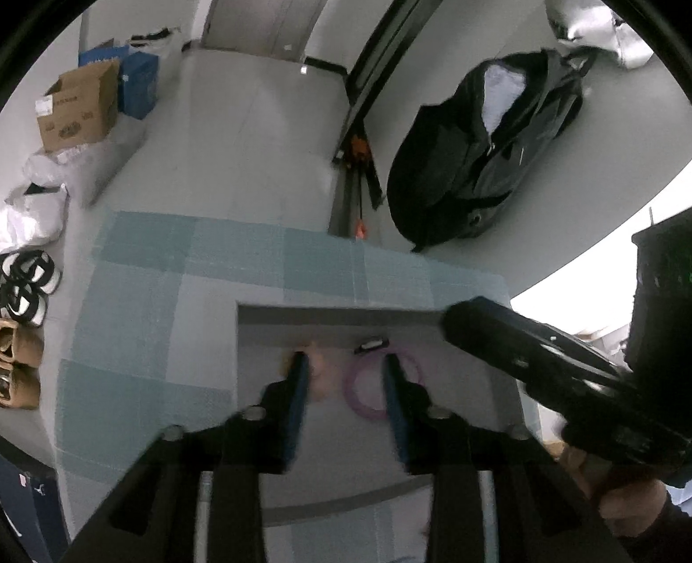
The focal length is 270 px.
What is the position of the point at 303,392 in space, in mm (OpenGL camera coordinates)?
(-16, -41, -94)

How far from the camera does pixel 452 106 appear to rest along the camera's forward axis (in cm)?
31.9

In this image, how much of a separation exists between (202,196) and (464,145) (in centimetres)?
69.7

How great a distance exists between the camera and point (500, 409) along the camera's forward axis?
163 mm

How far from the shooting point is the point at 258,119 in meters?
1.00

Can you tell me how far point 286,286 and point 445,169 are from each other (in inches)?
13.74

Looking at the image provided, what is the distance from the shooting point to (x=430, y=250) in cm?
64.0

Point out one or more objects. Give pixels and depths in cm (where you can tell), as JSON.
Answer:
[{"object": "purple bangle", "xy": [360, 407]}, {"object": "small black-and-white clip", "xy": [369, 346], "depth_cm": 17.6}, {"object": "grey tray", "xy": [486, 370]}, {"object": "black backpack", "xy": [486, 156], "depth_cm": 35.7}, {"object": "cardboard box", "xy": [79, 108]}, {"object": "blue checked cloth", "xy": [137, 347], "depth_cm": 12.7}]

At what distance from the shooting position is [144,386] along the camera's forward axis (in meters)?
0.12

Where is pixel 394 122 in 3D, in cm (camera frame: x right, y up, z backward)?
(17.3, 57.9, -86.0)

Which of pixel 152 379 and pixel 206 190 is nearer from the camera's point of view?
pixel 152 379

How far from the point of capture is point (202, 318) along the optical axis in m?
0.16

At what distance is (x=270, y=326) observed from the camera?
0.14 meters

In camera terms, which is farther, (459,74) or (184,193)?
(184,193)

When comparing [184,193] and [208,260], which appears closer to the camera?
[208,260]

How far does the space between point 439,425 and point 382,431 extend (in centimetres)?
11.0

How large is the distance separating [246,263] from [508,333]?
172 millimetres

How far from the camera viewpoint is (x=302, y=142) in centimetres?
102.1
